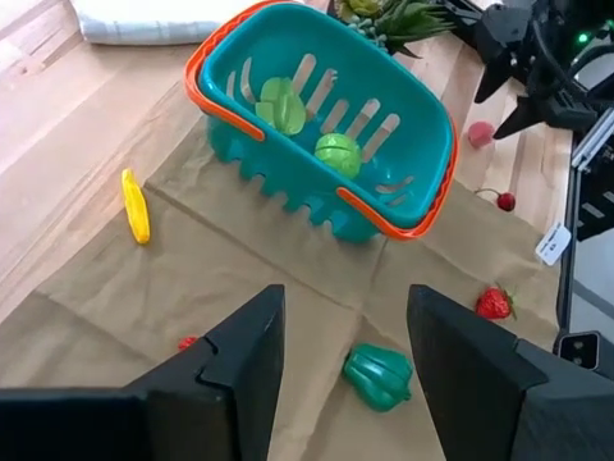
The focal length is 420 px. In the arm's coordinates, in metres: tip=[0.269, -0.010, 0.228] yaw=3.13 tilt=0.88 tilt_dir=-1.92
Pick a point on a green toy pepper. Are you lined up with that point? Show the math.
Green toy pepper: at (377, 370)
Going straight down, the gripper lands at: (212, 395)
Offset right in the picture ≈ 0.127 m
Offset up in the picture ≈ 0.021 m
Picture right, in the arm's axes = (cos(yaw), sin(yaw)) = (cos(3.13), sin(3.13)) = (-1.000, 0.012)
Picture up, in the arm's axes = (-sin(yaw), cos(yaw)) = (-0.012, -1.000)
Move = offset right × picture right + offset up × picture up = 0.127 × (-1.000, 0.012) + 0.021 × (-0.012, -1.000) = (-0.127, -0.019) m
Goal = tip + move = (0.269, -0.010) + (-0.127, -0.019) = (0.142, -0.029) m
Length of the move = √((-0.127)² + (-0.019)²) = 0.128 m
Lined up (within 0.02 m)? 0.128 ≥ 0.02, so no
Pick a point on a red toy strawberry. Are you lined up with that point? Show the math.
Red toy strawberry: at (494, 305)
Going straight down, the gripper lands at: (212, 395)
Offset right in the picture ≈ 0.272 m
Offset up in the picture ≈ 0.093 m
Picture right, in the arm's axes = (cos(yaw), sin(yaw)) = (cos(3.13), sin(3.13)) = (-1.000, 0.012)
Picture up, in the arm's axes = (-sin(yaw), cos(yaw)) = (-0.012, -1.000)
Move = offset right × picture right + offset up × picture up = 0.272 × (-1.000, 0.012) + 0.093 × (-0.012, -1.000) = (-0.273, -0.090) m
Goal = tip + move = (0.269, -0.010) + (-0.273, -0.090) = (-0.004, -0.100) m
Length of the move = √((-0.273)² + (-0.090)²) = 0.287 m
Lined up (within 0.02 m)? 0.287 ≥ 0.02, so no
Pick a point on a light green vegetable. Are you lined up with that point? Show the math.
Light green vegetable: at (280, 106)
Going straight down, the gripper lands at: (212, 395)
Offset right in the picture ≈ 0.030 m
Offset up in the picture ≈ 0.255 m
Picture right, in the arm's axes = (cos(yaw), sin(yaw)) = (cos(3.13), sin(3.13)) = (-1.000, 0.012)
Picture up, in the arm's axes = (-sin(yaw), cos(yaw)) = (-0.012, -1.000)
Move = offset right × picture right + offset up × picture up = 0.030 × (-1.000, 0.012) + 0.255 × (-0.012, -1.000) = (-0.033, -0.255) m
Goal = tip + move = (0.269, -0.010) + (-0.033, -0.255) = (0.236, -0.265) m
Length of the move = √((-0.033)² + (-0.255)²) = 0.257 m
Lined up (within 0.02 m)? 0.257 ≥ 0.02, so no
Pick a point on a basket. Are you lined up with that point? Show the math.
Basket: at (369, 103)
Going straight down, the gripper lands at: (212, 395)
Offset right in the picture ≈ 0.124 m
Offset up in the picture ≈ 0.286 m
Picture right, in the arm's axes = (cos(yaw), sin(yaw)) = (cos(3.13), sin(3.13)) = (-1.000, 0.012)
Picture up, in the arm's axes = (-sin(yaw), cos(yaw)) = (-0.012, -1.000)
Move = offset right × picture right + offset up × picture up = 0.124 × (-1.000, 0.012) + 0.286 × (-0.012, -1.000) = (-0.127, -0.285) m
Goal = tip + move = (0.269, -0.010) + (-0.127, -0.285) = (0.142, -0.295) m
Length of the move = √((-0.127)² + (-0.285)²) = 0.312 m
Lined up (within 0.02 m)? 0.312 ≥ 0.02, so no
